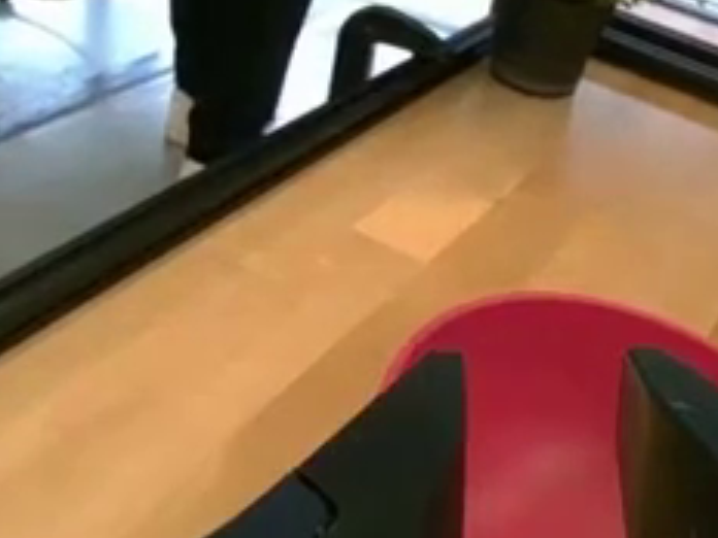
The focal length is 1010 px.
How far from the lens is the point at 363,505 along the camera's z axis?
7.0cm

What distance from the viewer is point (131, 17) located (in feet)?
8.68

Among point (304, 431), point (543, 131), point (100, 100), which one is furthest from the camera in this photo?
point (100, 100)

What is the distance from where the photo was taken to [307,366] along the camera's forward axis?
439mm

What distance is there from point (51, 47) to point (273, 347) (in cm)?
217.0

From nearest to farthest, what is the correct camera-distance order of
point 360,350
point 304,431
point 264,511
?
point 264,511 → point 304,431 → point 360,350

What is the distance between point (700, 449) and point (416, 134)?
0.56 meters

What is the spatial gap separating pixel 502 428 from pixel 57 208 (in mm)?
1698

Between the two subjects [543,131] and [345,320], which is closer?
[345,320]

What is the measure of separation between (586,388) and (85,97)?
6.873 feet

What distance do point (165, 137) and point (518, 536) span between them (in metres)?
1.88

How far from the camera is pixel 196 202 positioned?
508 mm

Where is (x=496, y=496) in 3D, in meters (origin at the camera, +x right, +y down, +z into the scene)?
(0.044, 0.072, 0.320)

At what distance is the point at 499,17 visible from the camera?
2.212 ft

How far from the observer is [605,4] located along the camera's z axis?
624 mm

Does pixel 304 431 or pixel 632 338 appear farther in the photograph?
pixel 304 431

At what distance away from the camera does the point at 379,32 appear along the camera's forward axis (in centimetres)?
68.8

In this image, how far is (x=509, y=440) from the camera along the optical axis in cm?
32.3

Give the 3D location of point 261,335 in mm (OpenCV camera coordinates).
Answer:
(-42, 29, 452)

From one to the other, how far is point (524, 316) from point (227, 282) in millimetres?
208

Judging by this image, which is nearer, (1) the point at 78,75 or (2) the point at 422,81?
(2) the point at 422,81

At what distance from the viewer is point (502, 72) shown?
69.9 cm

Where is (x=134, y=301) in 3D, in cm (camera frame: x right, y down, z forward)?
(-9.9, 1.4, 45.7)
